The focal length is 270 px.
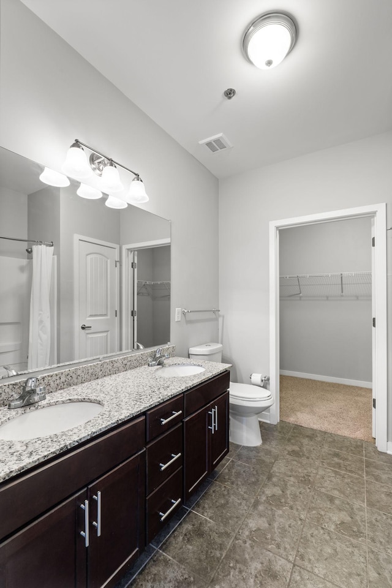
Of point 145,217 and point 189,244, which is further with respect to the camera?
point 189,244

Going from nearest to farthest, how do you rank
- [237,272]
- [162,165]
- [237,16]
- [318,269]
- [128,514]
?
[128,514] < [237,16] < [162,165] < [237,272] < [318,269]

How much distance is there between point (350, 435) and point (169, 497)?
1964mm

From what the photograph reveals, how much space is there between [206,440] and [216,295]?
163cm

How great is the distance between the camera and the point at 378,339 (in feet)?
7.57

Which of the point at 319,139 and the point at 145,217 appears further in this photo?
the point at 319,139

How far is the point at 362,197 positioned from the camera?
237 centimetres

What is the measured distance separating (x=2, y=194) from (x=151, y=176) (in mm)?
1151

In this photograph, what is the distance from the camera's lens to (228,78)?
1760 millimetres

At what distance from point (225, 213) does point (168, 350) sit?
5.66 ft

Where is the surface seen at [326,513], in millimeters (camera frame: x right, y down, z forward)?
(775, 1307, 1616)

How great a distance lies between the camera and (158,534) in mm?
1421

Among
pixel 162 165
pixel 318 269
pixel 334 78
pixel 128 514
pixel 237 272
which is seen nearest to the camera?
pixel 128 514

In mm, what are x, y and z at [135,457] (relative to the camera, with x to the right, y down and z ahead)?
(-260, 706, 1170)

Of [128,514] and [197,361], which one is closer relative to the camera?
[128,514]

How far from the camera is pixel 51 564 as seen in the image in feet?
2.77

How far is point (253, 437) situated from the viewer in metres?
2.37

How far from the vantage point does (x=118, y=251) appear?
1.83m

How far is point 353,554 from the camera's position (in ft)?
4.46

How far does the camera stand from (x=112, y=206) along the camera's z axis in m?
1.77

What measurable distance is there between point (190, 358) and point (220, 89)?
2.12m

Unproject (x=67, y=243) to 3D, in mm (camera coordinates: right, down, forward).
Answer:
(-712, -280, 1506)

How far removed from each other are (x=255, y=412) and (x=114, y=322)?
142 centimetres
